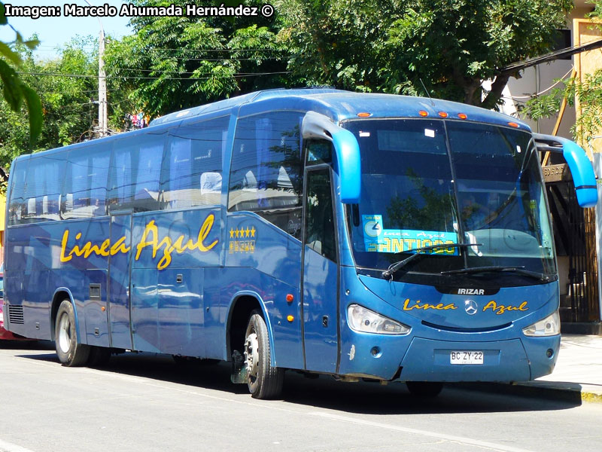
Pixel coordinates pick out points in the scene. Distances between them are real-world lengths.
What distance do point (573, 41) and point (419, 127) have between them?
13818mm

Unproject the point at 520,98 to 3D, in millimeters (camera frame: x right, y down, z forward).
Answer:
(5988, -3482, 25719)

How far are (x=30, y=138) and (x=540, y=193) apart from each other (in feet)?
28.0

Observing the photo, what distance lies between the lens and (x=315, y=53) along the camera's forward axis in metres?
18.4

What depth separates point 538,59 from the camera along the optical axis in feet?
47.3

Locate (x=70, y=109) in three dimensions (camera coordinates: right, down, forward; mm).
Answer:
(-9401, -4739, 38406)

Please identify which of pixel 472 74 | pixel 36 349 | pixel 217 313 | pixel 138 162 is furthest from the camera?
pixel 36 349

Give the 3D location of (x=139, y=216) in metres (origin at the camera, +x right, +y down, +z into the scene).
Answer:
(-2.34, -0.14, 13.63)

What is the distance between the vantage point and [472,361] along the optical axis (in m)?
9.34

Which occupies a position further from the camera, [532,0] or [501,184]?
[532,0]

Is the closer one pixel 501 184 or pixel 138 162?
pixel 501 184

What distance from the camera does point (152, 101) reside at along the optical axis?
2808 cm

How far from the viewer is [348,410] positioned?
10008 millimetres

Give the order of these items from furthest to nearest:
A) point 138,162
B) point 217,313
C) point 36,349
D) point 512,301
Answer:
point 36,349
point 138,162
point 217,313
point 512,301

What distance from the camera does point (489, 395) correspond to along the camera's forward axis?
1166cm

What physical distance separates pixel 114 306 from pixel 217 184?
11.5 feet

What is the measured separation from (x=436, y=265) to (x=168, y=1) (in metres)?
20.0

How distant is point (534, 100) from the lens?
15.7 m

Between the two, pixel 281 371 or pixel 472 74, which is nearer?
pixel 281 371

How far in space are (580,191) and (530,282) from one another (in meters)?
1.13

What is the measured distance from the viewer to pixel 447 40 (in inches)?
651

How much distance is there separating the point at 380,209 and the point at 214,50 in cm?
1852

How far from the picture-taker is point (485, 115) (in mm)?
10242
